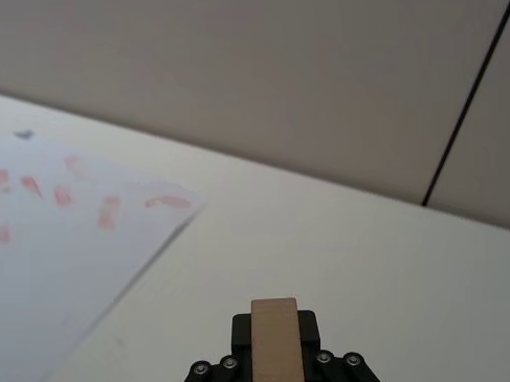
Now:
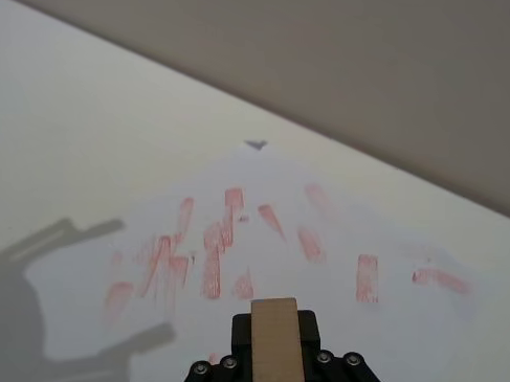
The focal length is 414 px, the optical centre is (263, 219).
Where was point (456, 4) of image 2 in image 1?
[138, 2]
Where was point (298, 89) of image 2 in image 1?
[59, 86]
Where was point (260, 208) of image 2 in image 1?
[23, 180]
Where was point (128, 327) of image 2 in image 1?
out of view
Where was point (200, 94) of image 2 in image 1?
out of view
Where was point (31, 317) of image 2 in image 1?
out of view
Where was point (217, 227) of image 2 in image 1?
out of view
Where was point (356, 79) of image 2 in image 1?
[97, 69]
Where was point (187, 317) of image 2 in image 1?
out of view
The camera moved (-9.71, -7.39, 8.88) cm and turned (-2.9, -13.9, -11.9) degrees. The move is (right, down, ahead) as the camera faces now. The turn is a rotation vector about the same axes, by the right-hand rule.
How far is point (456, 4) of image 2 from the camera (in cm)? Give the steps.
Same point in image 1: (138, 2)
Lens distortion: small
With the camera's turn undone = (138, 2) rotated by (2.9, 13.9, 11.9) degrees = (288, -29)
Parallax in x = 288 - 456 = -168 px
Pixels from centre = 288 - 263 = 25 px
Depth = (focal length * move right - pixels from centre * move ahead) / parallax = (414 * (-9.71) - 25 * 8.88) / (-168) = (-4019.94 - 222) / (-168) = -4241.94 / (-168) = 25.2 cm
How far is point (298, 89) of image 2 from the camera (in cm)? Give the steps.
Same point in image 1: (59, 86)
Lens distortion: small
With the camera's turn undone = (59, 86) rotated by (2.9, 13.9, 11.9) degrees = (200, 46)
Parallax in x = 200 - 298 = -98 px
Pixels from centre = 200 - 263 = -63 px
Depth = (focal length * move right - pixels from centre * move ahead) / parallax = (414 * (-9.71) - (-63) * 8.88) / (-98) = (-4019.94 - (-559.44)) / (-98) = -3460.5 / (-98) = 35.3 cm
